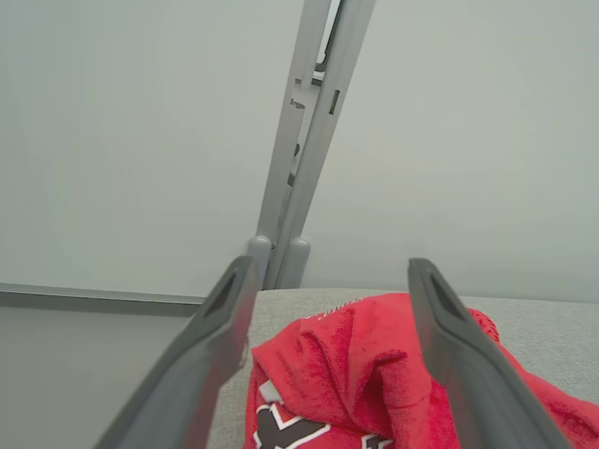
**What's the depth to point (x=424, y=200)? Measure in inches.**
26.2

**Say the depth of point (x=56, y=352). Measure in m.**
0.694

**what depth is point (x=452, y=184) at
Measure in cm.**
65.3

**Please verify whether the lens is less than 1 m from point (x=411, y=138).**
Yes.

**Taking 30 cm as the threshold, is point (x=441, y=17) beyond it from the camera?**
Yes.

